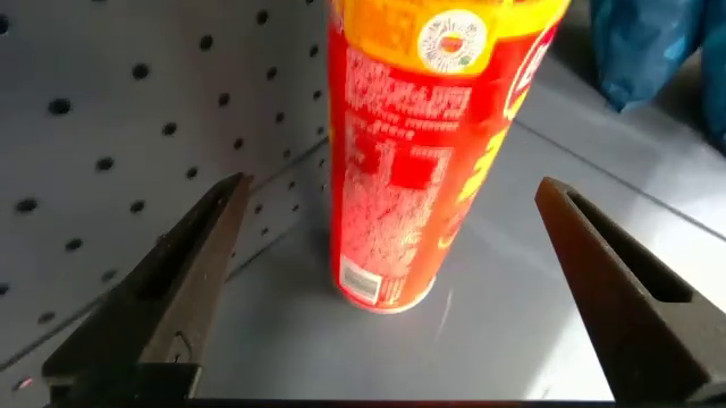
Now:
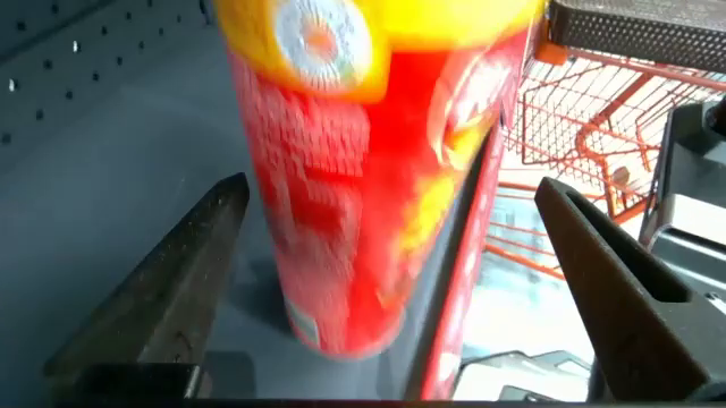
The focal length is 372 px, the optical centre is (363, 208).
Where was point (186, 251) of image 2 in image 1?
on the gripper
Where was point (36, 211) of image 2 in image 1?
[332, 328]
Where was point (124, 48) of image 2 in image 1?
hidden
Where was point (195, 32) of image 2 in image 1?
hidden
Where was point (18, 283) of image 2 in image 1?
out of view
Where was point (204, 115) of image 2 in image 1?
[490, 239]
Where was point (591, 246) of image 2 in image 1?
on the gripper
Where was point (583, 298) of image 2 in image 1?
on the gripper
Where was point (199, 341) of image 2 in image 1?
on the gripper
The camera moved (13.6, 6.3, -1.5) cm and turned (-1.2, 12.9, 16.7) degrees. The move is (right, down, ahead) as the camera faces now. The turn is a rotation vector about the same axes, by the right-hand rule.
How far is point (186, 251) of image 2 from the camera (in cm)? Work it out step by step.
Match in image 1: it moves with the camera, so can't triangulate
Depth ~ 8.6 cm
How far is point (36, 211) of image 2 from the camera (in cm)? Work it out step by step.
Match in image 1: (332, 328)
Lens distortion: small
Without the rotation = (332, 328) rotated by (1.2, -12.9, -16.7) degrees = (283, 340)
Disparity in x = 283 - 36 = 247 px
Pixels from centre = 283 - 363 = -80 px
Depth = (focal length * move right - pixels from centre * move ahead) / disparity = (372 * 13.6 - (-80) * (-1.5)) / 247 = (5059.2 - 120) / 247 = 4939.2 / 247 = 20.0 cm
